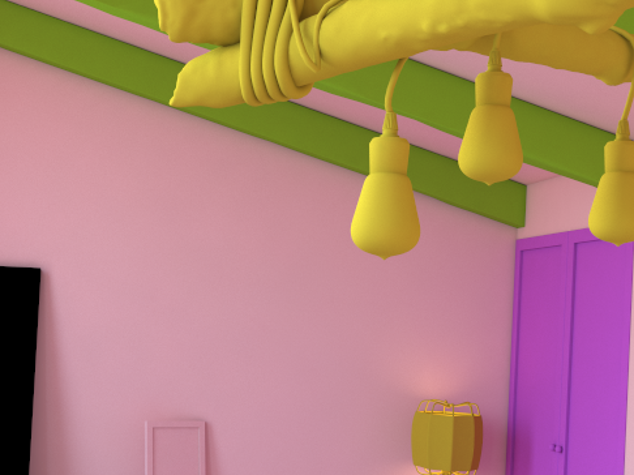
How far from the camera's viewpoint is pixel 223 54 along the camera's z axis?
184 cm

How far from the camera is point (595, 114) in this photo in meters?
5.88

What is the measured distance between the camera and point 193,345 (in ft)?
24.4

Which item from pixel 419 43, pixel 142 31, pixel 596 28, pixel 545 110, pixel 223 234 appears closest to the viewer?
pixel 596 28

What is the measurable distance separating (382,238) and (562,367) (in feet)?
18.5

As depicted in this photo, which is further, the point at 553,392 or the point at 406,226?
the point at 553,392

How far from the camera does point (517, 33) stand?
6.30 ft

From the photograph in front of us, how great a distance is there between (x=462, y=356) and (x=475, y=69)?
2626 mm

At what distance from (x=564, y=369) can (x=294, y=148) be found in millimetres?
2216

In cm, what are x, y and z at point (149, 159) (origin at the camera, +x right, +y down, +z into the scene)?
(-108, -50, 746)

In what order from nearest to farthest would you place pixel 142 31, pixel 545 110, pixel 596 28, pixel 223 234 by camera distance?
pixel 596 28 < pixel 545 110 < pixel 142 31 < pixel 223 234

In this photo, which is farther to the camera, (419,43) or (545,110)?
(545,110)

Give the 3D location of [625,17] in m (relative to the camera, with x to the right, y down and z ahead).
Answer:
(1.08, -0.77, 4.15)

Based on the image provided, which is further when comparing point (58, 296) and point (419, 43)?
point (58, 296)

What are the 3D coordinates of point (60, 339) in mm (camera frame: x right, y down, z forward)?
(-1630, 650, 7268)

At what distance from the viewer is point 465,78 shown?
5.96 meters

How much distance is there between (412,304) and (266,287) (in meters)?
1.00

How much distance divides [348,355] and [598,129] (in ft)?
7.88

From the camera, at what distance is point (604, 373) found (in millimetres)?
6557

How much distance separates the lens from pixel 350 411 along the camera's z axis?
7629mm

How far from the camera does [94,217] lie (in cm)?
736

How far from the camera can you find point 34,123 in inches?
288

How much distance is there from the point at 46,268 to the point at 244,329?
4.37 feet
